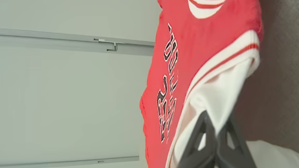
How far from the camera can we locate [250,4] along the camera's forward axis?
0.392ft

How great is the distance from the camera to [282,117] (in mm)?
148

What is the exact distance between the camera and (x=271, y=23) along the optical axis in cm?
15.2

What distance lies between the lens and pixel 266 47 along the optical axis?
0.521 ft
